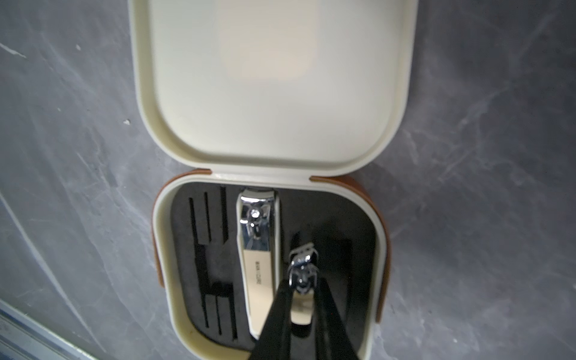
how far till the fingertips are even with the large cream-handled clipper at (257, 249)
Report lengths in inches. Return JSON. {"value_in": 0.3}
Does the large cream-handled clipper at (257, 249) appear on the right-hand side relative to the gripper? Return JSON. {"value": false}
